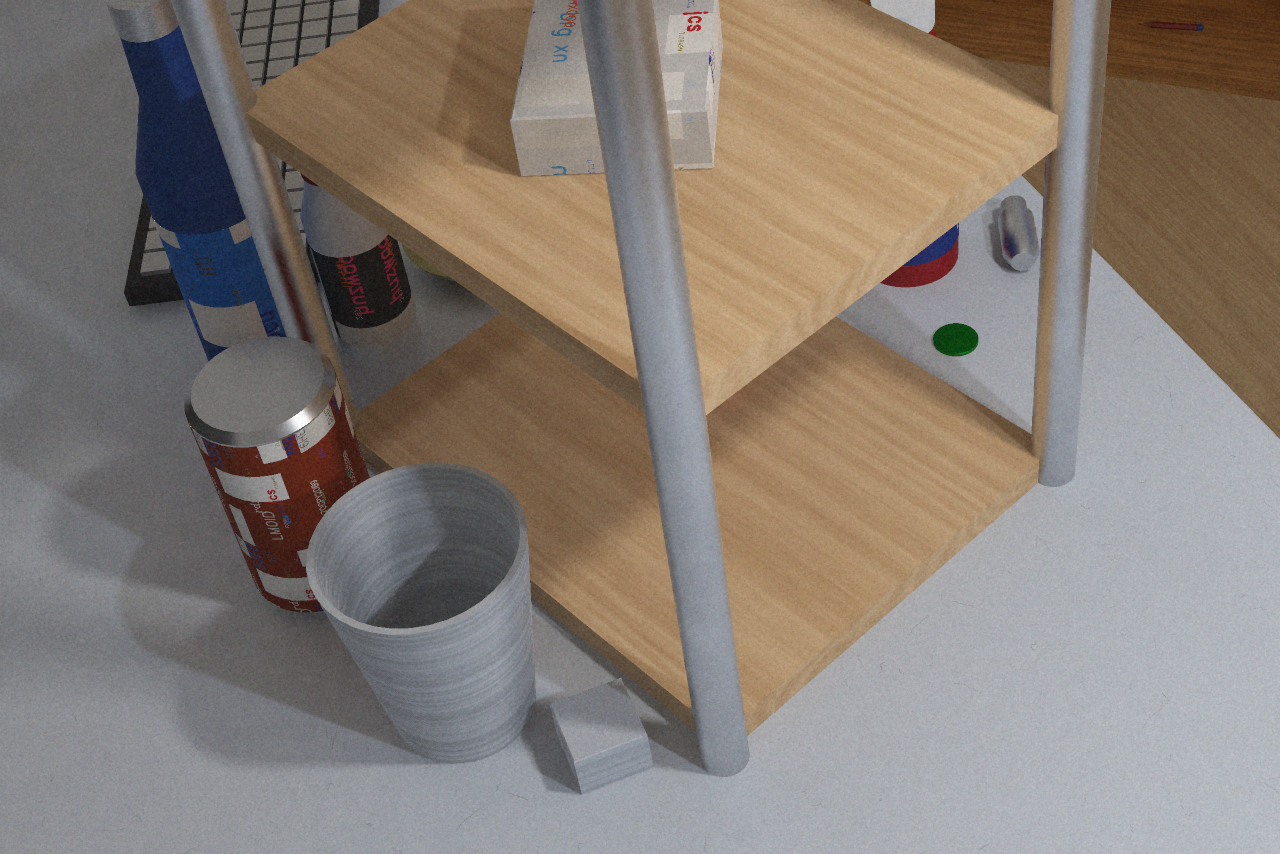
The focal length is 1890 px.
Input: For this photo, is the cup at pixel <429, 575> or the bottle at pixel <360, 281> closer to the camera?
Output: The cup
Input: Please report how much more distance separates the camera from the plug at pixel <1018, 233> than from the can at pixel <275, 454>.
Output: ~7.0 inches
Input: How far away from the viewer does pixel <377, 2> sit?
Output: ~47.9 inches
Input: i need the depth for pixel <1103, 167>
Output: ~97.1 inches
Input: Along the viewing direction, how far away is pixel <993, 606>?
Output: ~32.9 inches
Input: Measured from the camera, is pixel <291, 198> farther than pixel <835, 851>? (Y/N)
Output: Y
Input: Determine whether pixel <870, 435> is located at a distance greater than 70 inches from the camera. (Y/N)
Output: N
